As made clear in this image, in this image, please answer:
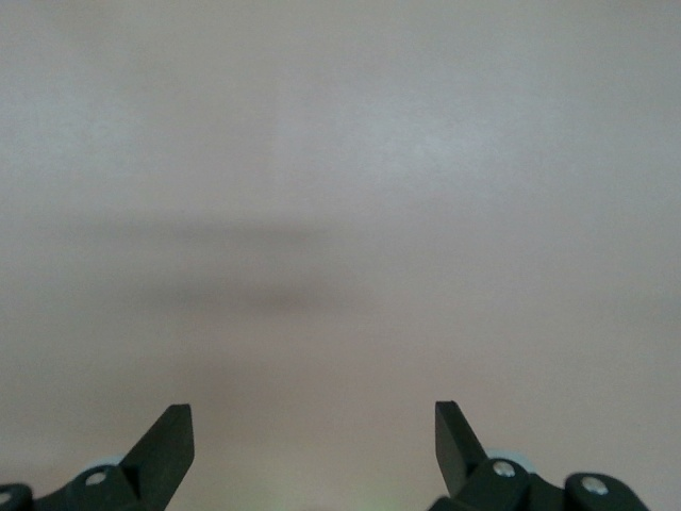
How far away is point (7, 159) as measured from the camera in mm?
576

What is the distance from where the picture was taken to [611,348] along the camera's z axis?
0.623m

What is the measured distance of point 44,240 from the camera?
23.56 inches

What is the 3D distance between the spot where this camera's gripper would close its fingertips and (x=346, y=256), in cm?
44.1

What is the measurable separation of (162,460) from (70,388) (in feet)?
2.155

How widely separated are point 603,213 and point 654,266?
0.115 metres

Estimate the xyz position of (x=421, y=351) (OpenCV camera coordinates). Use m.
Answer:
(0.120, 0.144, 0.627)

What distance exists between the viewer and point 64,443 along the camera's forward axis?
0.663 metres

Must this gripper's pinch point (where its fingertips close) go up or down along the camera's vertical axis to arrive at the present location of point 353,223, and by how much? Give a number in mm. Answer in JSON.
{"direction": "up", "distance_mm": 109}

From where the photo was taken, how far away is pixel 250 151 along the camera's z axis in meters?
0.572

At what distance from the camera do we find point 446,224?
59.0 centimetres

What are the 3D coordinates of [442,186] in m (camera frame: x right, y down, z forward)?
(0.139, -0.099, 0.580)

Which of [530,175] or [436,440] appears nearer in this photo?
[436,440]

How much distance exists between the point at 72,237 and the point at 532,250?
0.671 metres

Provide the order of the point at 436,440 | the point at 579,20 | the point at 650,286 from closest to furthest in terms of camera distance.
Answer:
the point at 436,440, the point at 579,20, the point at 650,286

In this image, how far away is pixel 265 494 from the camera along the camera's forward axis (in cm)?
68.0

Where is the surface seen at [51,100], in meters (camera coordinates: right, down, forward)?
(-0.401, -0.216, 0.561)

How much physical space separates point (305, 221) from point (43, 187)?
38.0cm

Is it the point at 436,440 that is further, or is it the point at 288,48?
the point at 288,48

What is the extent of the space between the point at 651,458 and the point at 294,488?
582mm

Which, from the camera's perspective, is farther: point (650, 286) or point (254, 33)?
point (650, 286)

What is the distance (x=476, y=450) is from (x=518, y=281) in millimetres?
538

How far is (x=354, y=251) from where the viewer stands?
59.9cm

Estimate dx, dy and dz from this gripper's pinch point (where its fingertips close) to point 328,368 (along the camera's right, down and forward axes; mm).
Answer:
(-12, 112, 471)

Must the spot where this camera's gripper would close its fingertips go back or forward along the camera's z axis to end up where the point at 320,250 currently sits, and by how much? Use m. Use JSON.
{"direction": "forward", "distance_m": 0.435}

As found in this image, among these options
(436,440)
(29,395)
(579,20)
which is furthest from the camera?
(29,395)

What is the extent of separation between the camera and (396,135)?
567 millimetres
